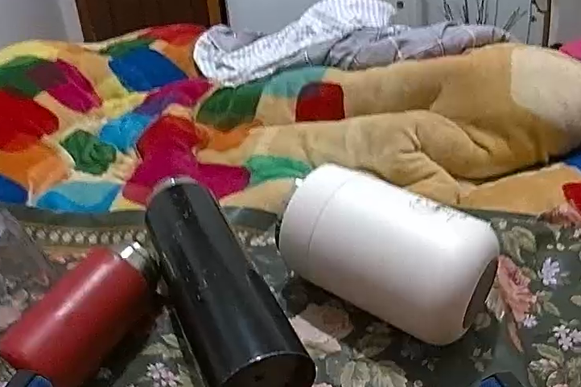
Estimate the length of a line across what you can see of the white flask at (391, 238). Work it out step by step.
Real size ≈ 7.8 cm
Edges: (363, 309), (410, 193)
Size in pixels = sqrt((410 - 363)^2 + (309 - 193)^2) = 125 px
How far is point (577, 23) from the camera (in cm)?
162.5
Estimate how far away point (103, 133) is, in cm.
84.9
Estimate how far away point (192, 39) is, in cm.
106.6
